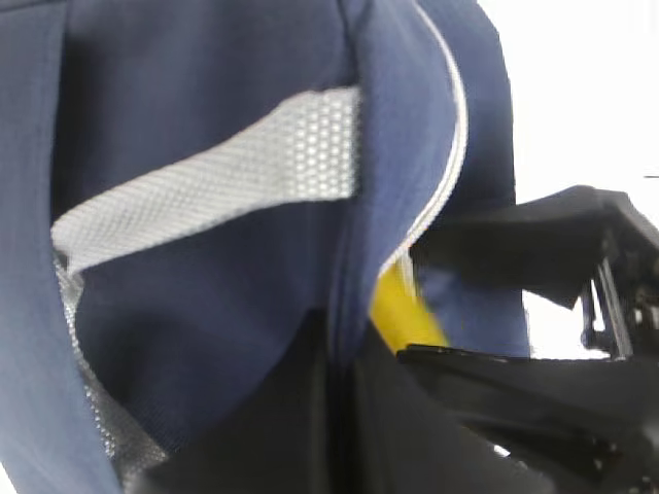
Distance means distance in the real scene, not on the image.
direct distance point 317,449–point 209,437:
1.4 centimetres
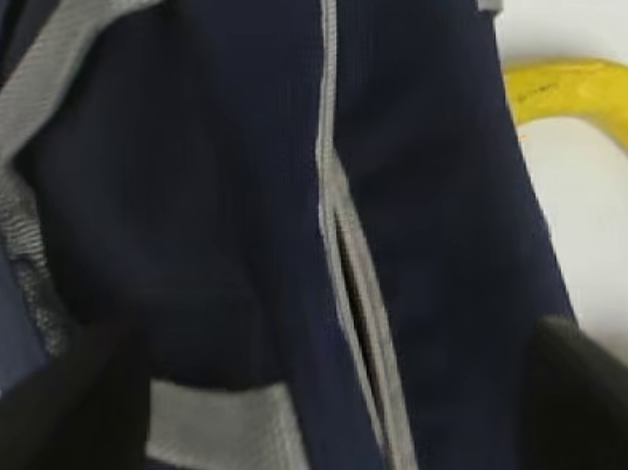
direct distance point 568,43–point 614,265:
13.5 centimetres
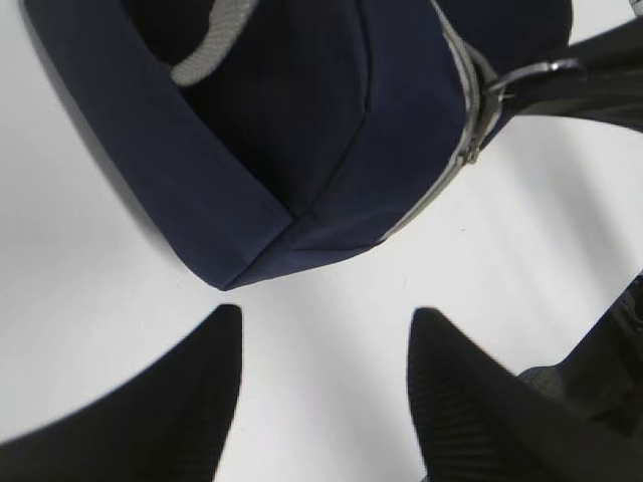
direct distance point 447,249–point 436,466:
34.6 centimetres
